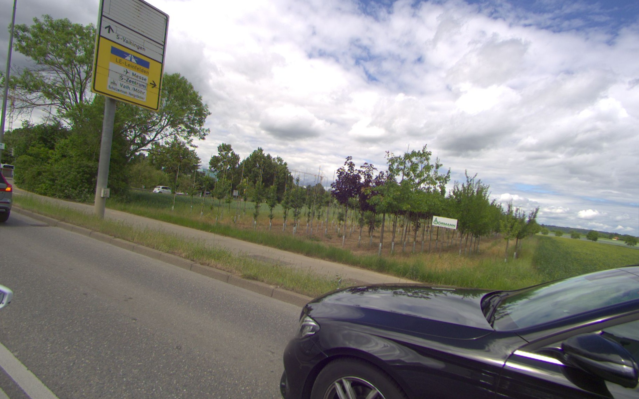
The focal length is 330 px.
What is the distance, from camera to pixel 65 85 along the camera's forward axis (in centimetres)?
2186

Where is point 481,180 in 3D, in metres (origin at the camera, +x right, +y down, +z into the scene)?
(10.32, -1.75, 21.11)

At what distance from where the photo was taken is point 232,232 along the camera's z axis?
55.2ft

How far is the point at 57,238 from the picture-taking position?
7724 millimetres

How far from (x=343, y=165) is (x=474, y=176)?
807 cm

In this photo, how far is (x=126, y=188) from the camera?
28032mm

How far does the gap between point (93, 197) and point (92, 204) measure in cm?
113

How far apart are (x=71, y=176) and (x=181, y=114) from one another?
884cm

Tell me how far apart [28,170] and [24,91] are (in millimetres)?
6377

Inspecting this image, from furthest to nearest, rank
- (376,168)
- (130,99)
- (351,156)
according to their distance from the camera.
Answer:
(376,168) > (351,156) > (130,99)

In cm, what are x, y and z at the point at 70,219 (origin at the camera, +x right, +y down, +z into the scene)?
(-734, 31, 962)

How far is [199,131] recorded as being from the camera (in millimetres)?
32491

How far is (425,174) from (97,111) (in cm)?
2246

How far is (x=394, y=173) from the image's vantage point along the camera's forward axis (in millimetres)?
15380

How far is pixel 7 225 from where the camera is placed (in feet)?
28.3

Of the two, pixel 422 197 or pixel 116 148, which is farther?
pixel 116 148

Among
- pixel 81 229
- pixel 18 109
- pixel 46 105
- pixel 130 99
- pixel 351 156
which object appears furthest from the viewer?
pixel 46 105

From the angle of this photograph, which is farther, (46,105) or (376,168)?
(46,105)

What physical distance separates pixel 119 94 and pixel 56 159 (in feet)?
59.2

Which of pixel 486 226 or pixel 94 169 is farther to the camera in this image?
pixel 94 169

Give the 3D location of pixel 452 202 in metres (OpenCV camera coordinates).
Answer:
(9.30, -0.38, 23.24)

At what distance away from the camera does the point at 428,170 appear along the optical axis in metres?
19.4

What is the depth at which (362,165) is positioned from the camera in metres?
19.9
